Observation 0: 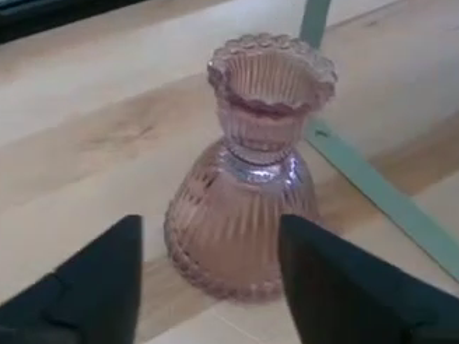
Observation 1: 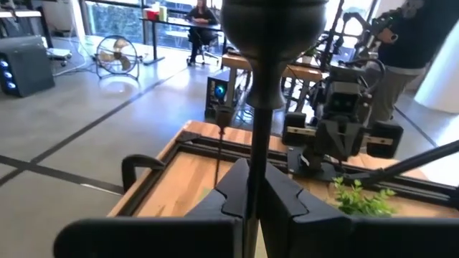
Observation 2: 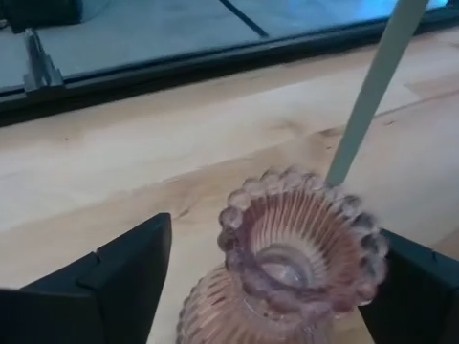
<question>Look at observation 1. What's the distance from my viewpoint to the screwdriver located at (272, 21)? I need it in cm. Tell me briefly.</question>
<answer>Depth: 6.3 cm.</answer>
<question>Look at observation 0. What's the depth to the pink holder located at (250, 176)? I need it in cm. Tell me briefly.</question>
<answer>Around 17.3 cm.</answer>
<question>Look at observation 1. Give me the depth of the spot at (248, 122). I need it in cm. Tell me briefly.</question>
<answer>That's 255.3 cm.</answer>
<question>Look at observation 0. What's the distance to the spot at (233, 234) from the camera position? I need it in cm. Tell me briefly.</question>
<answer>Estimated at 18.4 cm.</answer>
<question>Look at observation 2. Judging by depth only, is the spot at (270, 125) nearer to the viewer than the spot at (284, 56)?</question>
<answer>yes</answer>
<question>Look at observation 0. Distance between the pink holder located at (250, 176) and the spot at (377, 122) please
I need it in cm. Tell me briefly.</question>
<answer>Around 13.1 cm.</answer>
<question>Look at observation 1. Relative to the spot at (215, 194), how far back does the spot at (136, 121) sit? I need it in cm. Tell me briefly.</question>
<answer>It's 242.6 cm deeper.</answer>
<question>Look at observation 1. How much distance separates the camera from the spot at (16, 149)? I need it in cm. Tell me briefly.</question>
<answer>Depth: 188.7 cm.</answer>
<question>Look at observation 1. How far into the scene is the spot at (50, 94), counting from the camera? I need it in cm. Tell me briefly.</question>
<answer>The camera is 282.8 cm from the spot at (50, 94).</answer>
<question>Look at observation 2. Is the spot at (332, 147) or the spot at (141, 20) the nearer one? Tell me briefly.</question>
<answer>It looks like the spot at (332, 147) is nearer.</answer>
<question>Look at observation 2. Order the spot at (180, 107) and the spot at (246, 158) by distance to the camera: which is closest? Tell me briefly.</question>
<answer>I'd say the spot at (246, 158).</answer>
